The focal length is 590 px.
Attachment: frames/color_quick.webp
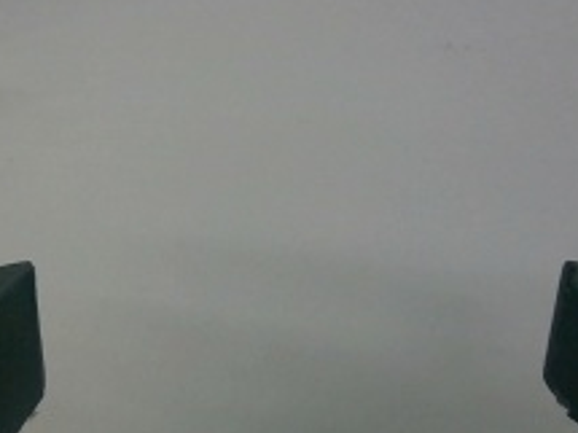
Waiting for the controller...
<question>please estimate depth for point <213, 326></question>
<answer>16.2 centimeters</answer>
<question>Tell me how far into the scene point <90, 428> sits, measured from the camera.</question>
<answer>14.8 centimeters</answer>
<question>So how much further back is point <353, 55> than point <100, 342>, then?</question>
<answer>5.7 centimeters</answer>
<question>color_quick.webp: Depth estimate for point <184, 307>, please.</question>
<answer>16.7 centimeters</answer>
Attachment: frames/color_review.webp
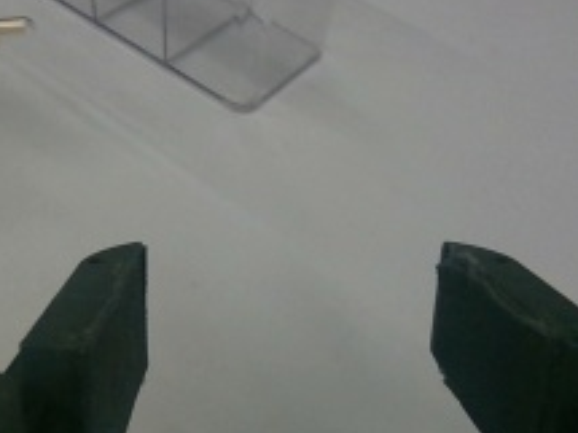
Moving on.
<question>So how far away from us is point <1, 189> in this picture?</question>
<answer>19.3 centimeters</answer>
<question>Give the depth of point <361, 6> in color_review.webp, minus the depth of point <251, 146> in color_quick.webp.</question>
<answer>9.4 centimeters</answer>
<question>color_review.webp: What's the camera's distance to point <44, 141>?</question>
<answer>21.0 centimeters</answer>
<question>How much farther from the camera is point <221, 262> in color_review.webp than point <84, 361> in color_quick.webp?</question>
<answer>2.8 centimeters</answer>
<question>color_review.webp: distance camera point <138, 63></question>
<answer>24.5 centimeters</answer>
